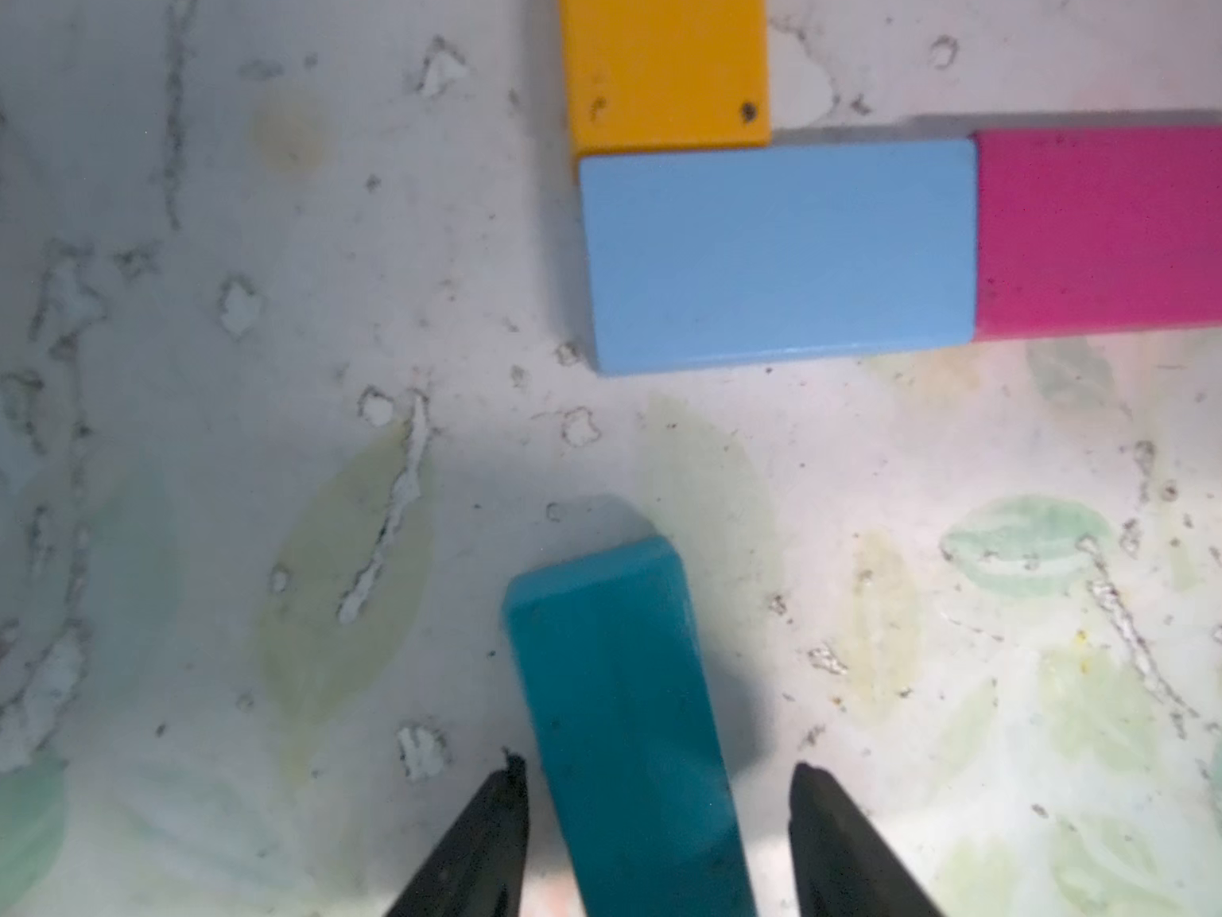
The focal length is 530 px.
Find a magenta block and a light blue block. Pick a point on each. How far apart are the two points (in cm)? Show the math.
Magenta block: pixel (1142, 229), depth: about 8.3 cm
Light blue block: pixel (808, 249), depth: about 7.8 cm
Difference across the image: about 5.3 cm
Depth difference = 8.3 - 7.8 = 0.5 cm
Straight-line distance = sqrt(difference across the image^2 + depth difference^2) = sqrt(5.3^2 + 0.5^2) = 5.3 cm
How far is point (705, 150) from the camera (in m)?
0.075
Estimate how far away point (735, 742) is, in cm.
10.3
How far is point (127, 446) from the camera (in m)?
0.085
